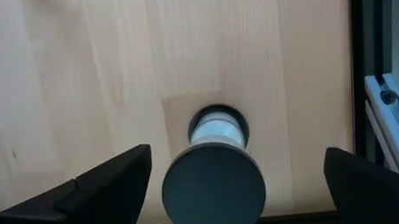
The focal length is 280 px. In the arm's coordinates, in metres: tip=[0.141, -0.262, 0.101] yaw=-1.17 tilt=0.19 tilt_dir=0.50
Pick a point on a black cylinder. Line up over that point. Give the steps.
Black cylinder: pixel (214, 188)
Spot straight below the gripper: (235, 151)
Offset right in the image ≈ -0.009 m
Offset up in the image ≈ -0.016 m
Image right, in the arm's axes = (cos(yaw), sin(yaw)) = (cos(-1.17), sin(-1.17)) = (0.390, -0.921)
Image up, in the arm's axes = (-sin(yaw), cos(yaw)) = (0.921, 0.390)
Move = offset right * image right + offset up * image up = -0.009 * (0.390, -0.921) + (-0.016) * (0.921, 0.390) = (-0.018, 0.002) m
New position = tip + move = (0.141, -0.262) + (-0.018, 0.002) = (0.123, -0.260) m
Distance to move = sqrt((-0.018)^2 + 0.002^2) = 0.018 m
Lined up to begin with (within 0.02 m)? 0.018 < 0.02, so yes
